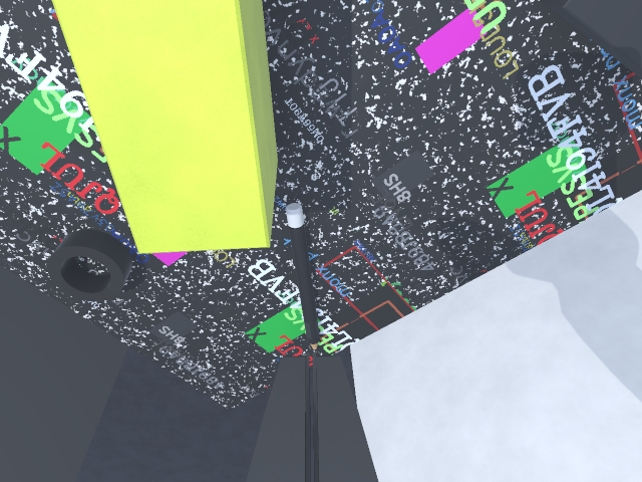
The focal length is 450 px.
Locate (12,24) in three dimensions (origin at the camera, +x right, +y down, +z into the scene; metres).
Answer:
(-0.157, -0.110, 0.225)

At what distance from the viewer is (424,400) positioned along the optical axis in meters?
0.599

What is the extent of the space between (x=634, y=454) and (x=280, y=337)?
0.354 m

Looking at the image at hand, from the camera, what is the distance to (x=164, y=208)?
185 mm

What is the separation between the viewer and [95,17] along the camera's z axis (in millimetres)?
143

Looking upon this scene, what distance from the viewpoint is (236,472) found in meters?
2.038

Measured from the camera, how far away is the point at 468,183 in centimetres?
29.0

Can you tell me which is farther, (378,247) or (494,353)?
(494,353)

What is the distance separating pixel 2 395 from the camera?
20.83 inches

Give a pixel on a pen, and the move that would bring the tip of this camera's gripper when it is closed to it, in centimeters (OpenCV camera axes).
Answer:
(303,272), offset (-1.0, -1.3, 19.2)

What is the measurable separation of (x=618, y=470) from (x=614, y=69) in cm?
37.3

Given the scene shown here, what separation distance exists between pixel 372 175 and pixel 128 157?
15.5cm

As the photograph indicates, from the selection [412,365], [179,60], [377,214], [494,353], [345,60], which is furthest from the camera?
[412,365]

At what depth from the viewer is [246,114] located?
16.3cm

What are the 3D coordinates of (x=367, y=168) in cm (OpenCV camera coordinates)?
(2.9, -4.6, 28.0)

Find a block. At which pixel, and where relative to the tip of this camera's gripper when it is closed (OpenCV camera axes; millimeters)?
[181, 115], offset (-48, -81, 40)

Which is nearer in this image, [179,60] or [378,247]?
[179,60]

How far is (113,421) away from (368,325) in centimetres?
177.4

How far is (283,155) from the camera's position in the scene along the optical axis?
273mm
